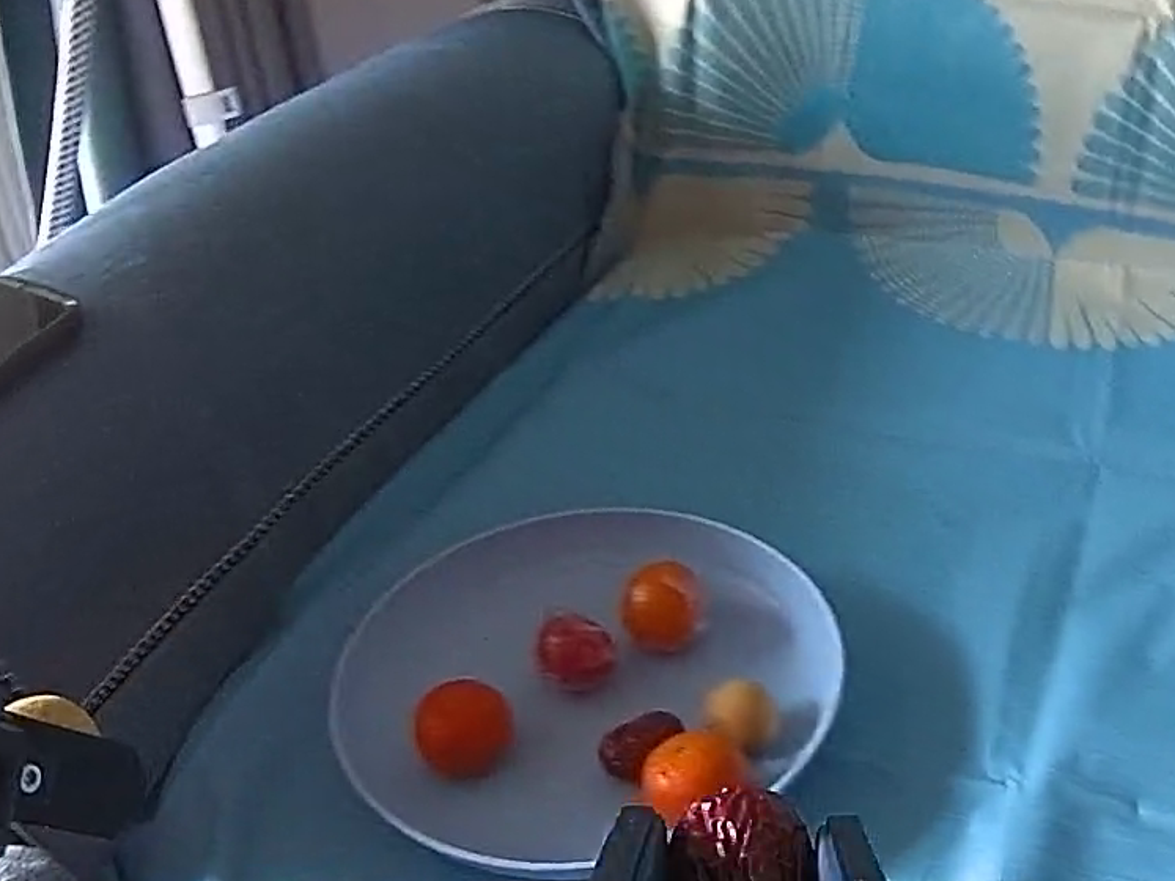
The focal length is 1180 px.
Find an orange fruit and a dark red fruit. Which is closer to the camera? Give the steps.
Orange fruit: at (460, 721), depth ~ 42.8 cm
Dark red fruit: at (740, 870), depth ~ 12.6 cm
Depths: 12.6 < 42.8
Closer: dark red fruit
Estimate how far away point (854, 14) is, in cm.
73.0
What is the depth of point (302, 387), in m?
0.53
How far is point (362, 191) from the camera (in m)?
0.59
